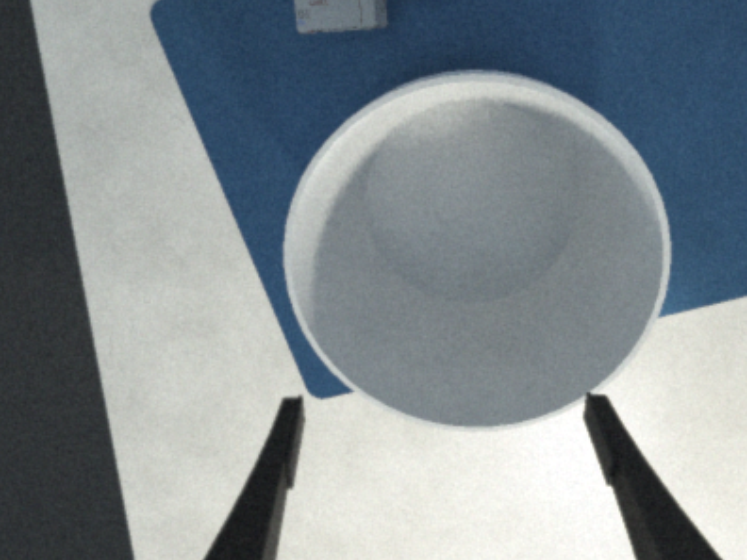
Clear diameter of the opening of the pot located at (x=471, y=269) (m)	0.17
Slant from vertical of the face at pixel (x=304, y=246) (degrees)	3
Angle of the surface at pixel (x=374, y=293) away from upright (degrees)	19
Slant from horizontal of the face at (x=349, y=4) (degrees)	1
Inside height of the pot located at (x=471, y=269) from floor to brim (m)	0.10
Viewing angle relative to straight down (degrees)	25
